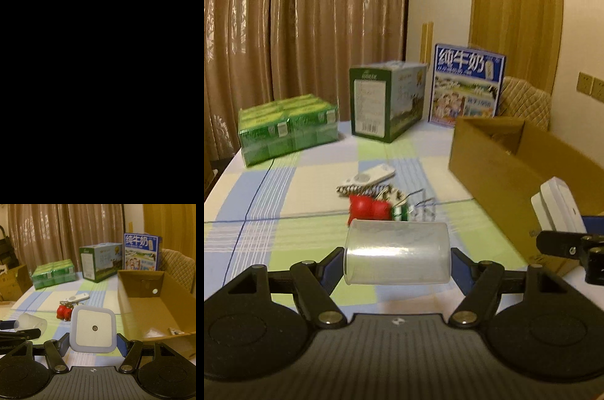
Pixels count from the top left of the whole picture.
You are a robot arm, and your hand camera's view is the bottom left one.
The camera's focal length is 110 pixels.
Query: How far from the camera would you say the box at pixel (x=166, y=308) is? Give it in cm. Reply in plain English.
Result: Somewhere near 41.3 cm.
Query: Estimate the distance that separates the box at pixel (x=166, y=308) and the square white night light at pixel (x=93, y=328). Give it in cm. Reply in plain English.
Result: Approximately 40.6 cm.
Query: Depth reading at the quilted chair at pixel (x=179, y=267)? Give it in cm. Reply in plain English.
Result: Close to 63.0 cm.
Query: How far does the red figurine at pixel (x=62, y=313) lie from the point of view of this shot? Give it in cm. Reply in plain English.
Result: 38.9 cm.
Query: Depth estimate for the cup at pixel (x=30, y=323), please. Give it in cm. Reply in plain English.
Result: I'd say 18.1 cm.
